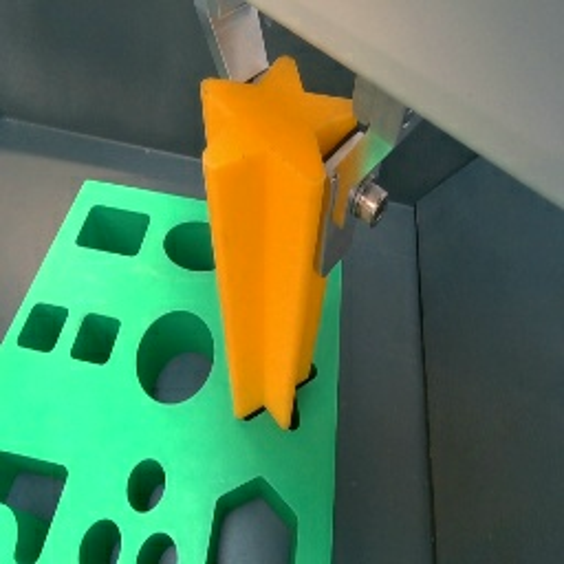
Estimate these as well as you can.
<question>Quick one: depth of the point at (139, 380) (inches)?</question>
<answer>Approximately 9.2 inches.</answer>
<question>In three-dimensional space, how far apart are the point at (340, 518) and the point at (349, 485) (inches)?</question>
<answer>Roughly 0.7 inches.</answer>
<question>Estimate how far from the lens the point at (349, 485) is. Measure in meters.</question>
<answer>Close to 0.253 meters.</answer>
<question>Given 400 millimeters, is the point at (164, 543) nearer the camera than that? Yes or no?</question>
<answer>Yes.</answer>
